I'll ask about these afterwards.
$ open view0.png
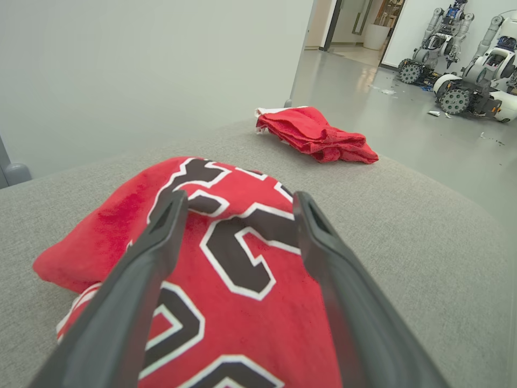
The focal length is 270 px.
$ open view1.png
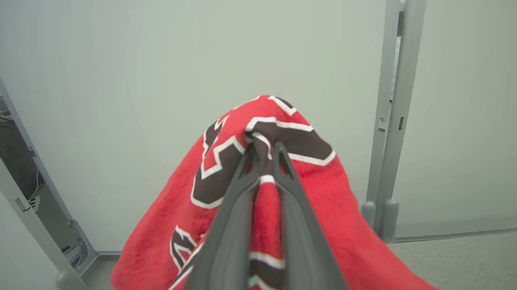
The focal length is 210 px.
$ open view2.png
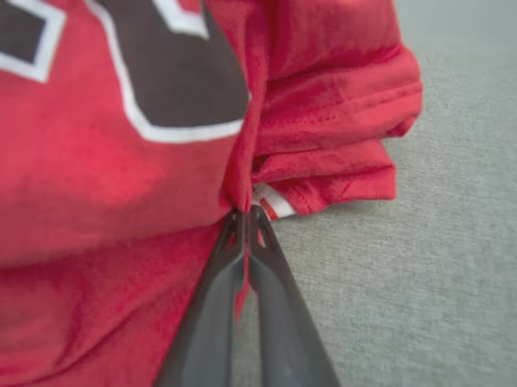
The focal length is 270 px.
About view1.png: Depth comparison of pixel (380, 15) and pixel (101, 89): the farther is pixel (101, 89).
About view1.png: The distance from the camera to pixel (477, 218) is 23.6 inches.
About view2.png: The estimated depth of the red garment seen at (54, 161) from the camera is 1.8 inches.
